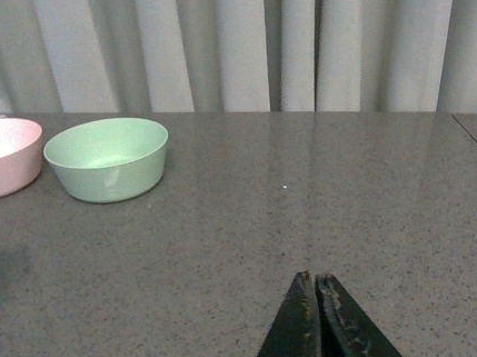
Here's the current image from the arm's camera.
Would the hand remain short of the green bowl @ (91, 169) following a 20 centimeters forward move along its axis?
yes

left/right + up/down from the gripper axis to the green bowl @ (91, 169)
15.7 centimeters left, 11.2 centimeters down

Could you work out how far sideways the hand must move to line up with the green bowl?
15.7 centimeters left

